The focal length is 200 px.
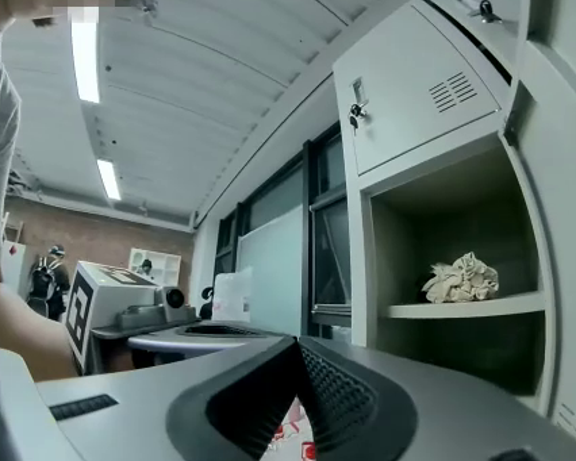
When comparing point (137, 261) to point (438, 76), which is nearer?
point (438, 76)

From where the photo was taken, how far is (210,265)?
3.395 metres

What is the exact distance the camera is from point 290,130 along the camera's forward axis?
182.7cm

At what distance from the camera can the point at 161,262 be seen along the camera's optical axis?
141.46 inches

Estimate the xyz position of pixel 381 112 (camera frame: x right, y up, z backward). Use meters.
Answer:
(0.184, 0.236, -0.347)

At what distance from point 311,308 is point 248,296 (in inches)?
17.51

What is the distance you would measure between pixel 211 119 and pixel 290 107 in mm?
868

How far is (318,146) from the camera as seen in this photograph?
1915mm

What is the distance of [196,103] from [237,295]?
5.917 ft

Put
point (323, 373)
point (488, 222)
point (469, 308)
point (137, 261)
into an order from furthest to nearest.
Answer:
point (137, 261) > point (488, 222) > point (469, 308) > point (323, 373)

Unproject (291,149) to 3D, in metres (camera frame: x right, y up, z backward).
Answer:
(0.030, 0.865, -2.075)

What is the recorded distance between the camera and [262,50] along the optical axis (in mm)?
1256

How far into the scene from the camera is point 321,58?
4.344 feet

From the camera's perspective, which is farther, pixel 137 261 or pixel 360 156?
pixel 137 261

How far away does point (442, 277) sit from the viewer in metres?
0.295

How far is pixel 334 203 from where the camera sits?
1525mm

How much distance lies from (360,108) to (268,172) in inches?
85.94

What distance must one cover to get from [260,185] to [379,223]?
2474mm

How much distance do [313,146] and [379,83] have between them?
5.306 feet

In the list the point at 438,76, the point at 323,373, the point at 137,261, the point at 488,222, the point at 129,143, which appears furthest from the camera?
the point at 137,261

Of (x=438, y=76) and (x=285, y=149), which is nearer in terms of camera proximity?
(x=438, y=76)

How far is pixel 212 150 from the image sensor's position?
2.365 metres

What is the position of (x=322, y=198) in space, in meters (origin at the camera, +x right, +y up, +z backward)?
(0.275, 0.261, -1.595)
